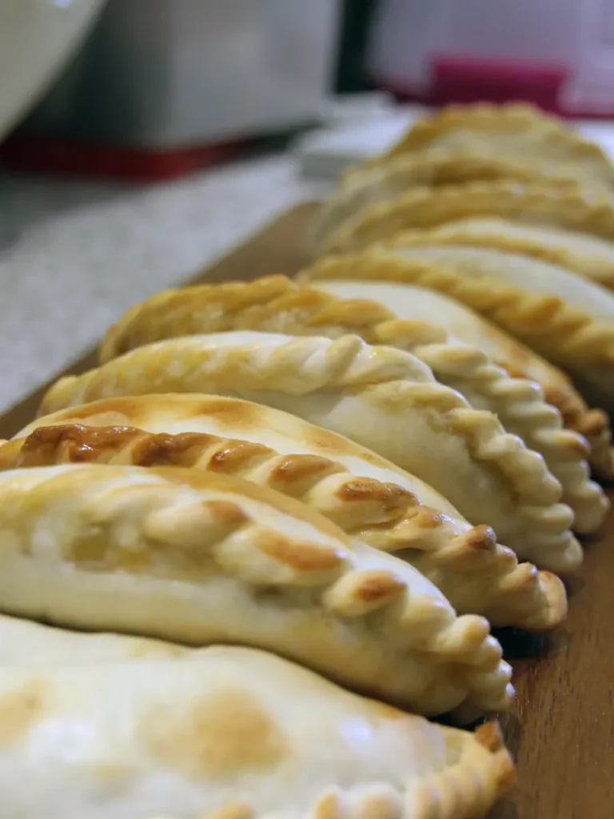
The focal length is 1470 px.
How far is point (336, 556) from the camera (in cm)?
30.7
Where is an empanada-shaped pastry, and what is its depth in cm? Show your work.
Location: (360, 413)
Endpoints: (69, 377), (569, 512)
Size in pixels = √((569 − 69)² + (512 − 377)²) = 518 px
True size ≈ 13.4 cm
Depth = focal length × true size ÷ size in pixels = 1470 × 13.4 ÷ 518 = 38.0 cm
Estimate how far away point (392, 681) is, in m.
0.32
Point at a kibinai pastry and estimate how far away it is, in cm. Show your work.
Location: (315, 485)
Endpoints: (65, 412), (565, 596)
Size in pixels = √((565 − 65)² + (596 − 412)²) = 533 px
True size ≈ 12.2 cm
Depth = focal length × true size ÷ size in pixels = 1470 × 12.2 ÷ 533 = 33.6 cm
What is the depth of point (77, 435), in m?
0.33
